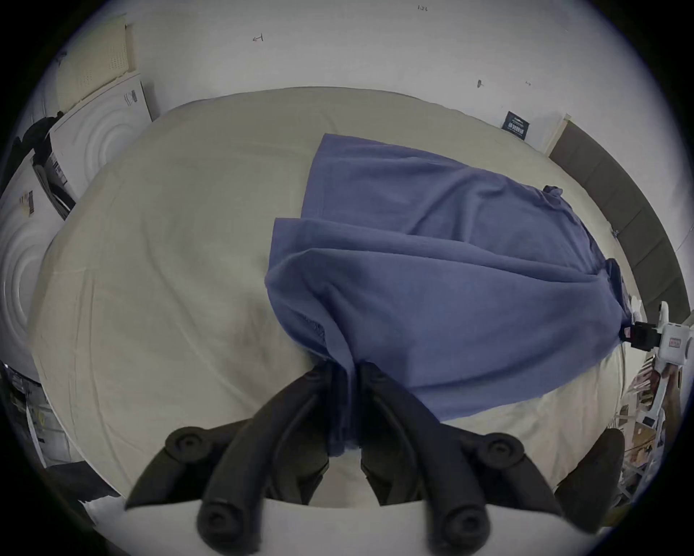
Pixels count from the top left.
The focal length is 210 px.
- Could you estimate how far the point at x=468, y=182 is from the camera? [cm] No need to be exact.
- 21 centimetres
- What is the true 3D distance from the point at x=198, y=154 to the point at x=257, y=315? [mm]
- 296 millimetres
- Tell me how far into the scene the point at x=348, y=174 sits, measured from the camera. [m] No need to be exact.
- 0.20 metres
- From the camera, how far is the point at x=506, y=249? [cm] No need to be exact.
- 18 centimetres
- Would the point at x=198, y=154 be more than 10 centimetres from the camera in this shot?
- yep
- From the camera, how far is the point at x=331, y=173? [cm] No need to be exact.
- 20 centimetres
